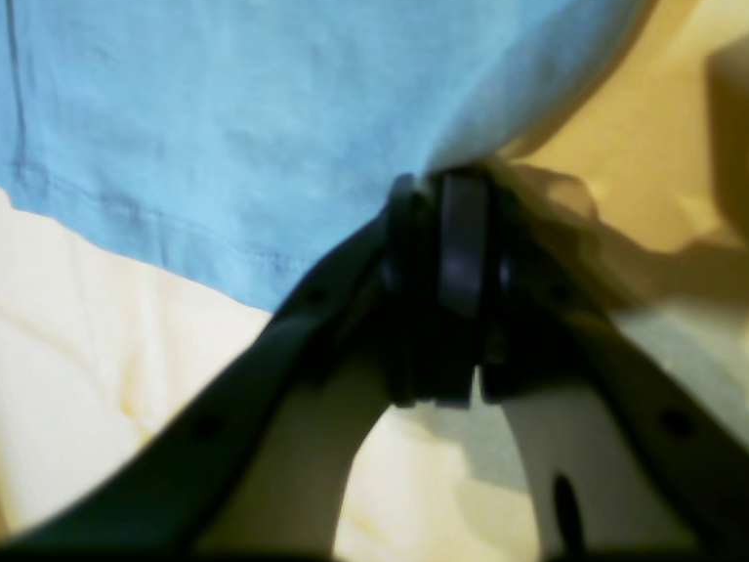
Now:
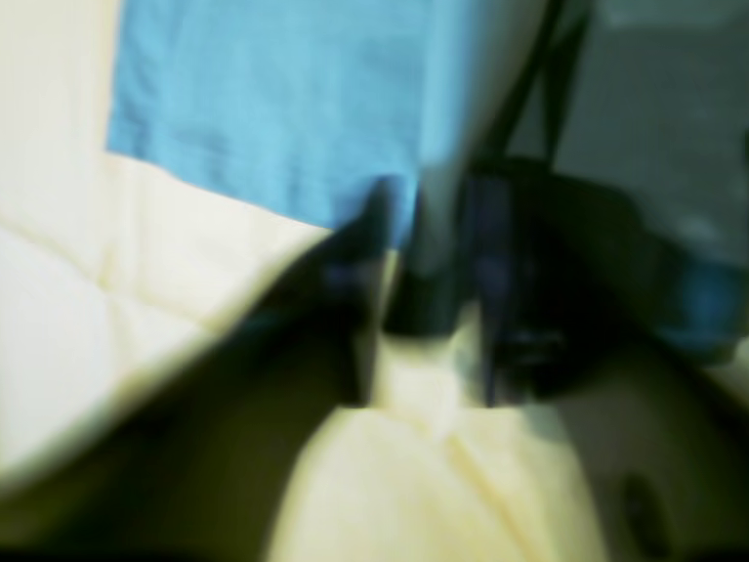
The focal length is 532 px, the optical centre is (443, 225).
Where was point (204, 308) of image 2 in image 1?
hidden
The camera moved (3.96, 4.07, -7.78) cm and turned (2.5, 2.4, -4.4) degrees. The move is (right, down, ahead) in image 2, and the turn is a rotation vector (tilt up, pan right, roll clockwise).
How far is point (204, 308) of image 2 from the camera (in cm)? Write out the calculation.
Match in image 1: hidden, so can't triangulate
Estimated depth ≈ 24.7 cm
